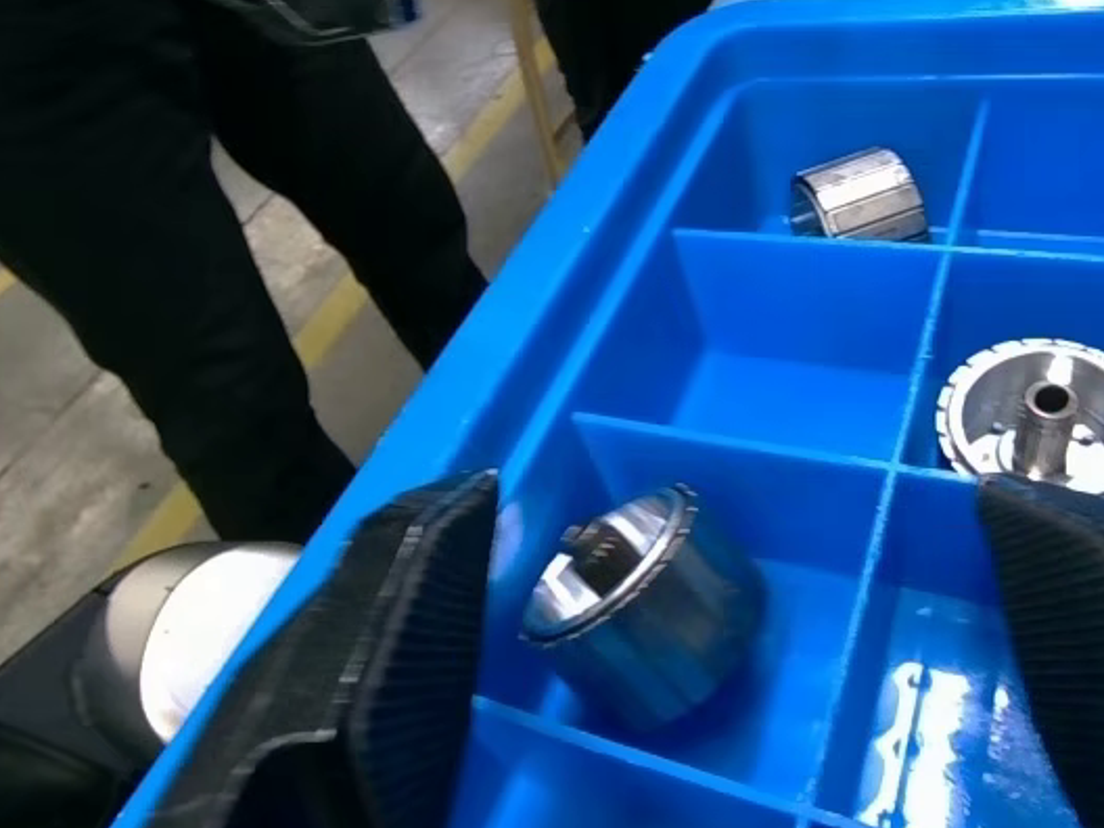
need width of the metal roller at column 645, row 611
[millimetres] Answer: 33 mm
